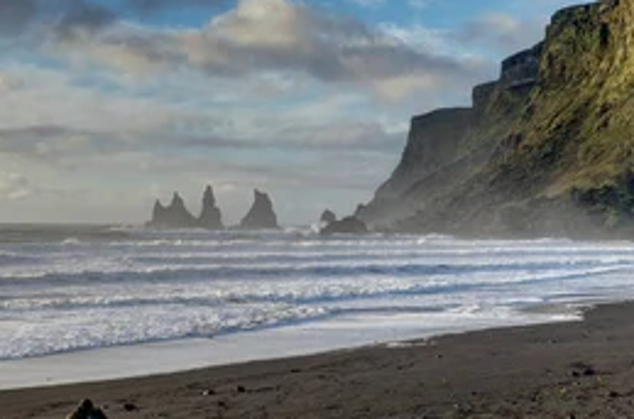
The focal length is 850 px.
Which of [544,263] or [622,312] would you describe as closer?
[622,312]

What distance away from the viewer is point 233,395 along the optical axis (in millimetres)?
19379

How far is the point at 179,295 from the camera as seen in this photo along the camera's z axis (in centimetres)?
4397

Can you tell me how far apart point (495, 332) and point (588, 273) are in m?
29.6

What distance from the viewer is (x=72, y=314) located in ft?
120

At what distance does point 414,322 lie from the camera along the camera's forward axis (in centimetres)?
3179

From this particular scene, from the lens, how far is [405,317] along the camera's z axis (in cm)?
3359

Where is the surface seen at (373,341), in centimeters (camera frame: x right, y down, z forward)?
(181, 418, 2691)

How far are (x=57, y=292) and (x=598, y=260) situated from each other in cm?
4326

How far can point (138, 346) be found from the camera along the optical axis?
28088mm

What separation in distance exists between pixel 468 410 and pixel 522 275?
3890 centimetres

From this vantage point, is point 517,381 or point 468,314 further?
point 468,314

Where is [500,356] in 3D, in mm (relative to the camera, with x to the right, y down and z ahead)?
(4983, 4011, 22670)

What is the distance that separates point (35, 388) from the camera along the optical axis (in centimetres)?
2131

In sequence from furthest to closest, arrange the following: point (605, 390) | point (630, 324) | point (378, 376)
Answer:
point (630, 324)
point (378, 376)
point (605, 390)

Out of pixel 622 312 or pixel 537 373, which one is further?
pixel 622 312

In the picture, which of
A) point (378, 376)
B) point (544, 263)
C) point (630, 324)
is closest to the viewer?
point (378, 376)

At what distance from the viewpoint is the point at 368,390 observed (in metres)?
19.2

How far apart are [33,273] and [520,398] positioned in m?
48.4

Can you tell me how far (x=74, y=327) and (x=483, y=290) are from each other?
2100 centimetres

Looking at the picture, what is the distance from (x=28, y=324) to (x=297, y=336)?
422 inches

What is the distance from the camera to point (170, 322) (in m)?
33.5

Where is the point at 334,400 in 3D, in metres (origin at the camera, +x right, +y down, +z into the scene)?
(0.40, 4.09, 18.35)
